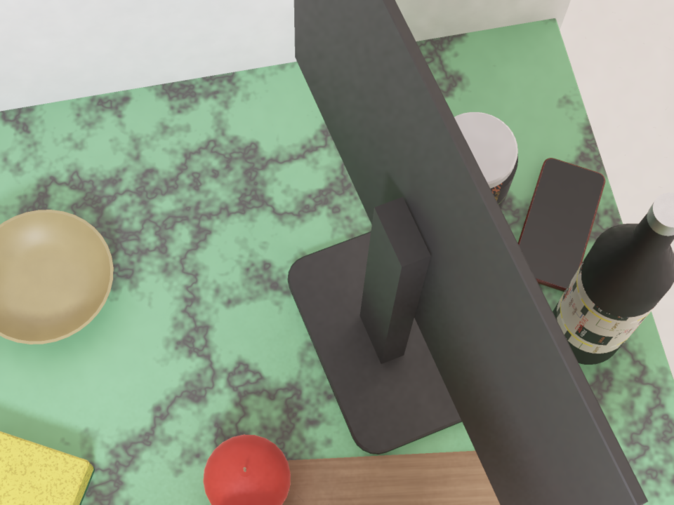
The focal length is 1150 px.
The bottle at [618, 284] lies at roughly 98.6 cm from the camera.
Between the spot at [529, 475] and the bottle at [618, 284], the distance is 20.9 cm.
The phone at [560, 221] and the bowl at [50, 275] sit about 53.4 cm from each other.
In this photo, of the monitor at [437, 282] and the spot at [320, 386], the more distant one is the spot at [320, 386].
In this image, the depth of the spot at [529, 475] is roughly 86.5 cm.
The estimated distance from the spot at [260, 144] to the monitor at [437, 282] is 39.4 cm.
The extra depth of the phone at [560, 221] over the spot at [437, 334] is 22.7 cm.
